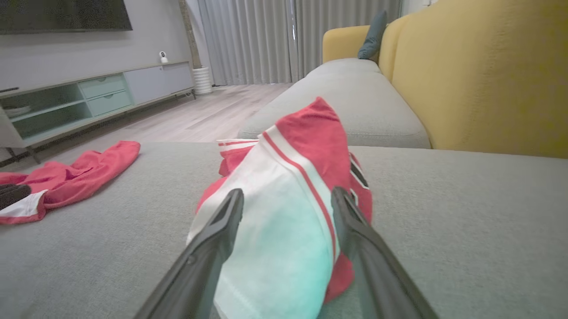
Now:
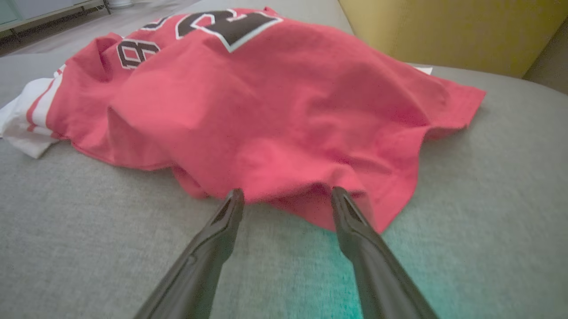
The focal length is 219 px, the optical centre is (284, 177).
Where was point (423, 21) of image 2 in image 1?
[494, 117]
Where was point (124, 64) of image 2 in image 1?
hidden
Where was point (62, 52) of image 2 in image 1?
[159, 128]
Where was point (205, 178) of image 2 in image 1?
hidden
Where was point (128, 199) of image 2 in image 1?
hidden
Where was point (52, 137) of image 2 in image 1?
hidden
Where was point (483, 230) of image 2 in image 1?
out of view
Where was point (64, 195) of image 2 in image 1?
hidden
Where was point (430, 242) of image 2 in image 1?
out of view
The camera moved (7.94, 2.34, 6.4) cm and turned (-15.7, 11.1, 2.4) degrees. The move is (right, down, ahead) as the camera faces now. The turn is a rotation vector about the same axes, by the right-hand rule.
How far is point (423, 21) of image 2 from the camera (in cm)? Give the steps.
Match in image 1: (494, 117)
Lens distortion: too large to triangulate
Estimated depth ≈ 37.3 cm
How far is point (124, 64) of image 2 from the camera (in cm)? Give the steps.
Match in image 1: hidden, so can't triangulate
Estimated depth ≈ 18.4 cm
